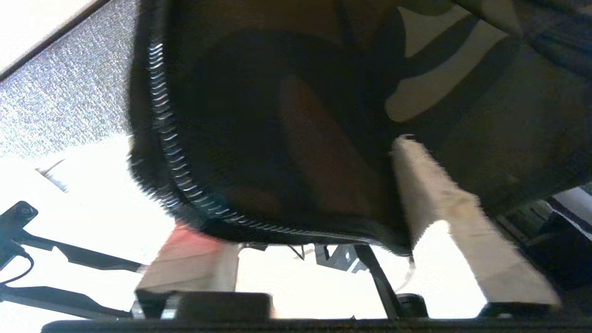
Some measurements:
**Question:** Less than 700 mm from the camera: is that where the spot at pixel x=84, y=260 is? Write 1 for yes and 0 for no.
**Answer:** 1

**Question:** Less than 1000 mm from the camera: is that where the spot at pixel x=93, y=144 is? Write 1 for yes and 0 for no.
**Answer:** 1

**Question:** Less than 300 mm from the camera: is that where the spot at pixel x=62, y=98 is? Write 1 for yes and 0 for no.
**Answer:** 0

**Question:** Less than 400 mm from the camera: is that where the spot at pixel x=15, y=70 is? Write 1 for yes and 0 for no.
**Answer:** 0

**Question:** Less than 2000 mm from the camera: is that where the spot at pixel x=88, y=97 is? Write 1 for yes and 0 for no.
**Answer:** 1

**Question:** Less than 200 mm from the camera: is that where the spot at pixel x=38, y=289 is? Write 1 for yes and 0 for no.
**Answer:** 0

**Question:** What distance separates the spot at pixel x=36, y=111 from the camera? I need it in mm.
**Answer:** 674

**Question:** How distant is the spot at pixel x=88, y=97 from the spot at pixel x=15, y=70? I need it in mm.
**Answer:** 141

